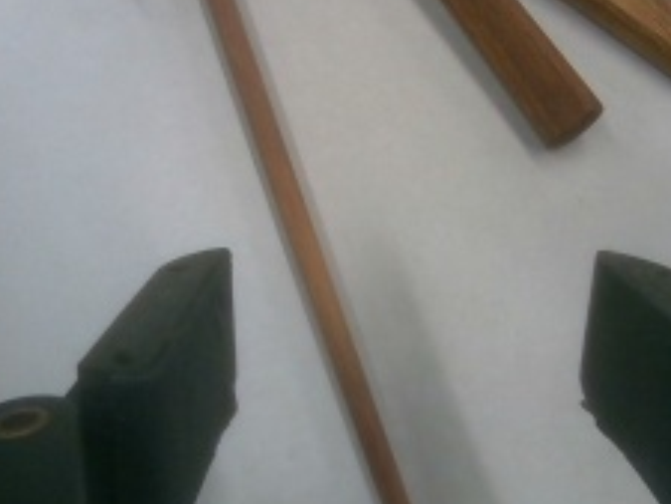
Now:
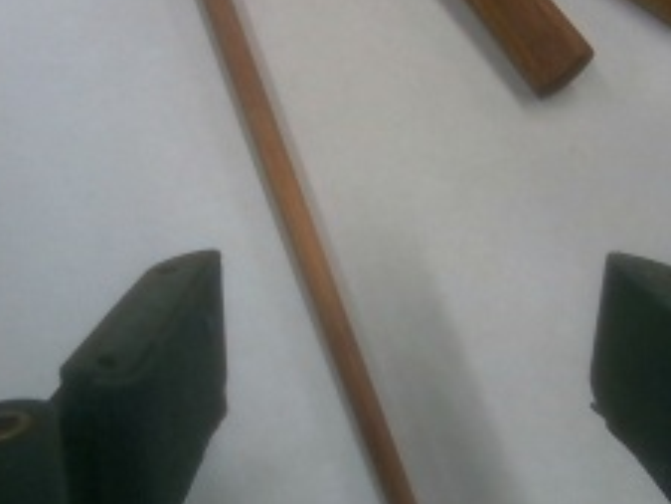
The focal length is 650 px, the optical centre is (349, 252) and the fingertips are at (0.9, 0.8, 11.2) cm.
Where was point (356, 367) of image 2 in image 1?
[358, 381]
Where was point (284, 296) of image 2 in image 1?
[288, 309]
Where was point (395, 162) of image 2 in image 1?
[408, 208]
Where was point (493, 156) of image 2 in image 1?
[504, 205]
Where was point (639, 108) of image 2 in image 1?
[646, 160]
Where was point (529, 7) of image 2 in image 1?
[541, 62]
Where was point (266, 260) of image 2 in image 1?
[271, 275]
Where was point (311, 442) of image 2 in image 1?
[319, 482]
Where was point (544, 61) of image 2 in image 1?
[555, 114]
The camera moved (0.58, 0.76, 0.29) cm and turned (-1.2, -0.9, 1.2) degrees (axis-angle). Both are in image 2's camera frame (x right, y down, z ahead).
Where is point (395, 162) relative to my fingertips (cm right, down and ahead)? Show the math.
Same point in image 1: (408, 208)
Lens distortion: small
Corrected for the turn = (408, 208) rotated by (1.2, 0.9, -1.2) degrees = (417, 193)
Shift in y = 193 - 162 = 31 px
Pixels from centre = 193 - 252 = -59 px
Depth = (focal length · move down - pixels from centre · move ahead) / shift = (650 · 0.76 - (-59) · 0.29) / 31 = (494 - (-17.11)) / 31 = 511.11 / 31 = 16.5 cm
Right of the camera = (x - centre x) · depth / focal length = (395 - 349) · 16.5 / 650 = 1.2 cm
Down from the camera = (y - centre y) · depth / focal length = (162 - 252) · 16.5 / 650 = -2.3 cm
From the fingertips = (right, down, depth) - fingertips = (1.2, -2.3, 16.5) - (0.9, 0.8, 11.2) = (0.3, -3.1, 5.3) cm
Would the fingertips close on that exact spot? no
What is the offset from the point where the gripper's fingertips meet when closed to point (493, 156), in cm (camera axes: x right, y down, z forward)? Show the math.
Same point in image 1: (504, 205)
Lens distortion: small
Corrected for the turn = (504, 205) rotated by (1.2, 0.9, -1.2) degrees = (514, 188)
Shift in y = 188 - 156 = 32 px
Pixels from centre = 188 - 252 = -64 px
Depth = (focal length · move down - pixels from centre · move ahead) / shift = (650 · 0.76 - (-64) · 0.29) / 32 = (494 - (-18.56)) / 32 = 512.56 / 32 = 16.0 cm
Right of the camera = (x - centre x) · depth / focal length = (493 - 349) · 16.0 / 650 = 3.5 cm
Down from the camera = (y - centre y) · depth / focal length = (156 - 252) · 16.0 / 650 = -2.4 cm
From the fingertips = (right, down, depth) - fingertips = (3.5, -2.4, 16.0) - (0.9, 0.8, 11.2) = (2.6, -3.2, 4.8) cm
Would the fingertips close on that exact spot? no
